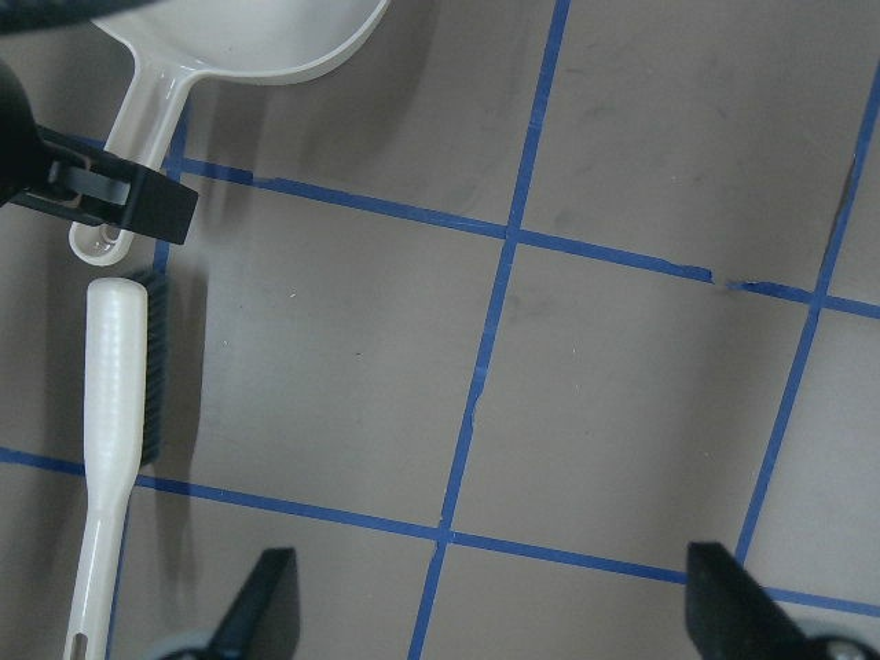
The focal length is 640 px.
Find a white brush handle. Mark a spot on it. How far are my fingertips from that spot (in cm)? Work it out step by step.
Where the fingertips would meet: pixel (491, 564), depth ≈ 16.0 cm
White brush handle: pixel (117, 301), depth ≈ 40.5 cm
Forward = object depth − fingertip depth = 40.5 − 16.0 = 24.5 cm
Right of the fingertips ≈ -22.2 cm
Down from the fingertips ≈ -7.5 cm
Straight-line distance = √(forward² + right² + down²) = √(24.5² + (-22.2)² + (-7.5)²) = 33.9 cm
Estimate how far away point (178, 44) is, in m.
0.434
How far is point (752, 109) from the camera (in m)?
0.454
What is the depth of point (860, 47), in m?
0.449
